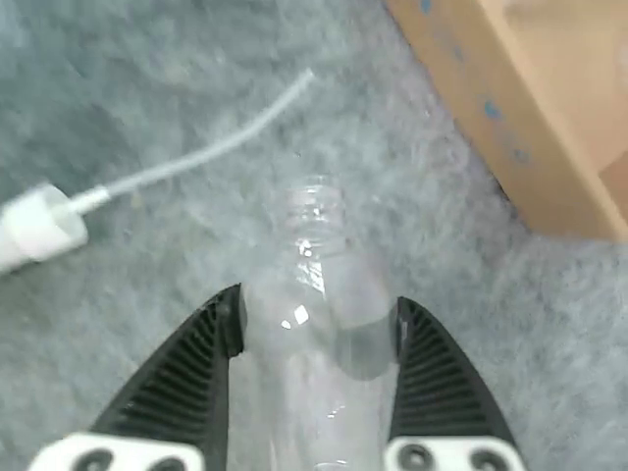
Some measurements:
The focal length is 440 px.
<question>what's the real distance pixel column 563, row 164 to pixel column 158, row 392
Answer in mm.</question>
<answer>Roughly 147 millimetres in a straight line.</answer>
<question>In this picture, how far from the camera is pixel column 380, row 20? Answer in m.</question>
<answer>Depth: 0.195 metres.</answer>
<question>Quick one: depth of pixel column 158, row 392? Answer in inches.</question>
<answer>The depth is 3.6 inches.</answer>
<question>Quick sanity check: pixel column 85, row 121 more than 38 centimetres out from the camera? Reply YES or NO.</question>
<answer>NO</answer>
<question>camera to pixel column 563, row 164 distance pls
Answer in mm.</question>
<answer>Estimated at 157 millimetres.</answer>
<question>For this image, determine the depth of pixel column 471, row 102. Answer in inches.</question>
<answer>About 7.0 inches.</answer>
